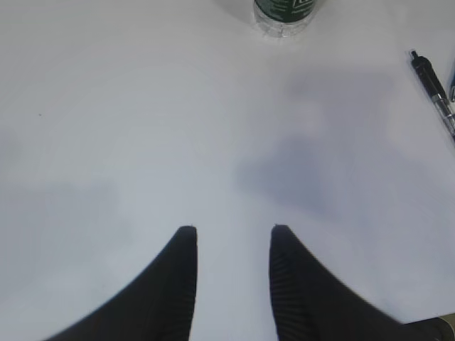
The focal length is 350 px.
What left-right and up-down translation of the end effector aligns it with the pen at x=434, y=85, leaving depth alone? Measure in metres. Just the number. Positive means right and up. (0.200, 0.015)
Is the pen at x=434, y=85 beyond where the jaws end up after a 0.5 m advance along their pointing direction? No
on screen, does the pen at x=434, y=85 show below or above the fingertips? Above
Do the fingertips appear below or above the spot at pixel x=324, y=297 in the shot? Above
